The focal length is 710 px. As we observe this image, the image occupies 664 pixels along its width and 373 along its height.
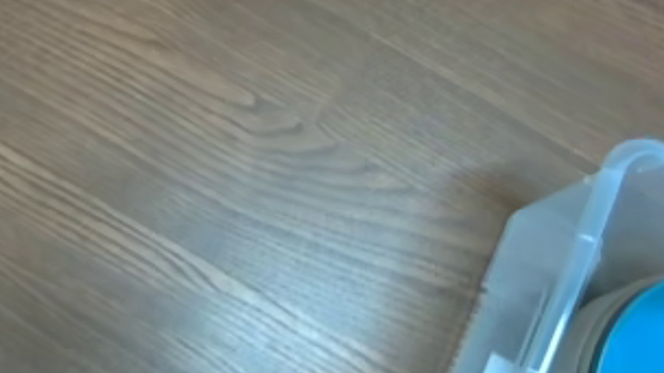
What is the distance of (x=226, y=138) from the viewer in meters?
0.506

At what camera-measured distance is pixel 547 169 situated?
22.54 inches

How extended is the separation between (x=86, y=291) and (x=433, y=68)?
307 mm

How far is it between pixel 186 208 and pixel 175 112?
0.070 meters

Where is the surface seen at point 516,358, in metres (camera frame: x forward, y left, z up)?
(0.432, -0.105, -0.100)

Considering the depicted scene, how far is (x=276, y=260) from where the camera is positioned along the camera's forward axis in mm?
502

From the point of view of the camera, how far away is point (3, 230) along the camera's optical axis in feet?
1.485

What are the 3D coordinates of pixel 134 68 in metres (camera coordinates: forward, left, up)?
(0.496, 0.143, 0.085)

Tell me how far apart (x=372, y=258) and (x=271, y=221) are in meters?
0.078

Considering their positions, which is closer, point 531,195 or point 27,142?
point 27,142

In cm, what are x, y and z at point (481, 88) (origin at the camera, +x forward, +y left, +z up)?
(56.9, -11.2, 7.6)

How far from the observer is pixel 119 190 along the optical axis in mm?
479

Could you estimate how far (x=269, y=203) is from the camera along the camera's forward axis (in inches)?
19.96

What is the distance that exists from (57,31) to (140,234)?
0.518ft

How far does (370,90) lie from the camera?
0.544 meters

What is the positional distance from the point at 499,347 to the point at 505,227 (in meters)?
0.115

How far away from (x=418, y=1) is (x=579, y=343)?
0.279 m

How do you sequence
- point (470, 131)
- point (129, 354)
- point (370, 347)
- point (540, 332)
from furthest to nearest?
point (470, 131) > point (370, 347) > point (129, 354) > point (540, 332)

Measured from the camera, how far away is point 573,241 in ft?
1.379

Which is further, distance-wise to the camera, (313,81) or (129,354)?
(313,81)

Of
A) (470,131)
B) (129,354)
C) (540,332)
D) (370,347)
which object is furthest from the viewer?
(470,131)

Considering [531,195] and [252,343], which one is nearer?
[252,343]

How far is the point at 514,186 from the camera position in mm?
562
